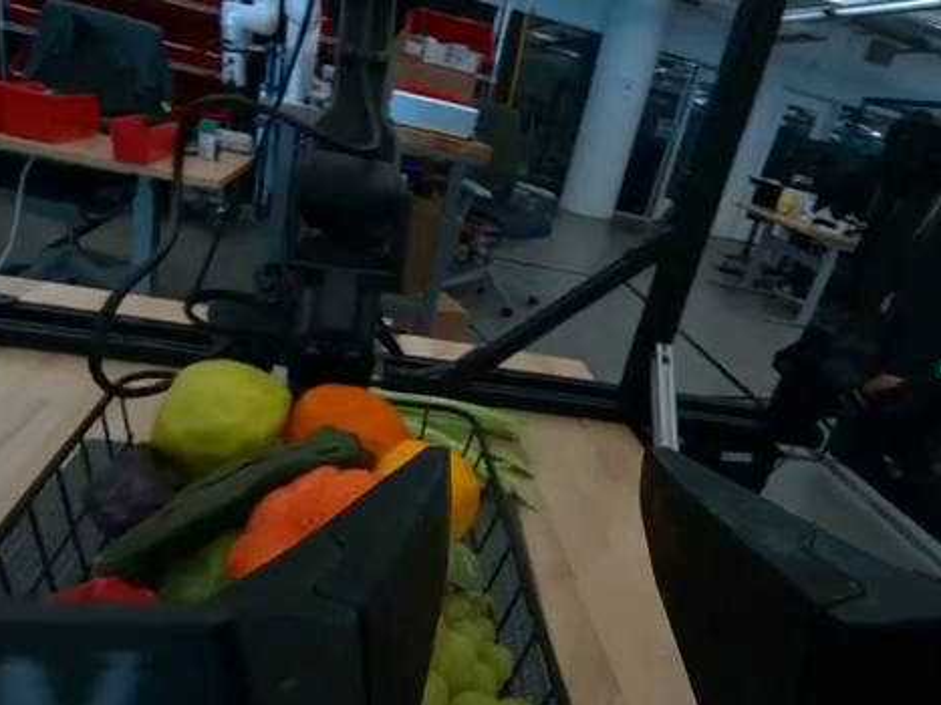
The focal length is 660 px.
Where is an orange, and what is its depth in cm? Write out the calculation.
Location: (343, 405)
Edges: (294, 409), (406, 430)
Apparent span = √((406 − 294)² + (430 − 409)²) = 114 px
True span ≈ 6.6 cm
Distance from the camera = focal length × true span / apparent span = 660 × 6.6 / 114 = 38.2 cm
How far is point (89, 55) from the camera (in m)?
2.63
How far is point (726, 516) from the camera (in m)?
0.08
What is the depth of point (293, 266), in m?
0.44
